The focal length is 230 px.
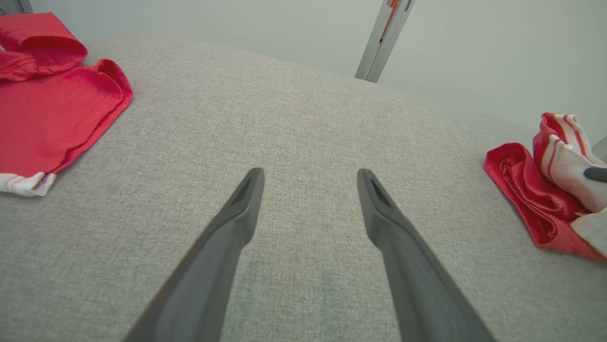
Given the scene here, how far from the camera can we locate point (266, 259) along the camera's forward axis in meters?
0.150

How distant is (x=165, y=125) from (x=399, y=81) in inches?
28.10

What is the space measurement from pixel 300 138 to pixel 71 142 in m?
0.186

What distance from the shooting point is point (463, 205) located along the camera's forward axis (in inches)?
8.66

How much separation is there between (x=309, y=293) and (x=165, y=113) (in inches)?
7.99

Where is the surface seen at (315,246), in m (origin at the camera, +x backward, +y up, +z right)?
(-0.162, -0.058, 0.009)

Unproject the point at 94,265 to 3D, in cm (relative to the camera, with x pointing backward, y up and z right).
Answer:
(-12.5, -5.8, -11.8)

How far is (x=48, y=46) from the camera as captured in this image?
220mm

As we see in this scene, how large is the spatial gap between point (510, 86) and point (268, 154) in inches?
35.28

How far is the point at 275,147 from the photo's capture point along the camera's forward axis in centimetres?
21.7

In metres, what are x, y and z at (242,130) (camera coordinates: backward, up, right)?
(-0.224, 0.032, -0.058)

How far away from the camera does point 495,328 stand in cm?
15.3

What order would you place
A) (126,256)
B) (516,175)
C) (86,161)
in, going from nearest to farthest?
(126,256) < (86,161) < (516,175)

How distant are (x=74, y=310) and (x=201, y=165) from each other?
11.1 cm

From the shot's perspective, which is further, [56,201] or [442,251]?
[442,251]

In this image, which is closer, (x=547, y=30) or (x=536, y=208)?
(x=536, y=208)

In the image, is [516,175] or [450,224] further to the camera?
[516,175]

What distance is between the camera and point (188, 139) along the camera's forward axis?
0.663 ft

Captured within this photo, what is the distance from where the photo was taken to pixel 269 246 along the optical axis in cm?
15.5

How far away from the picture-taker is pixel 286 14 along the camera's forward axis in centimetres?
61.5

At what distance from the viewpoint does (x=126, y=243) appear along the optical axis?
137 millimetres

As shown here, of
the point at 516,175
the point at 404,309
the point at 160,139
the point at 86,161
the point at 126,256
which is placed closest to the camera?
the point at 404,309

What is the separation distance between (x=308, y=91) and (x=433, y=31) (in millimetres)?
545
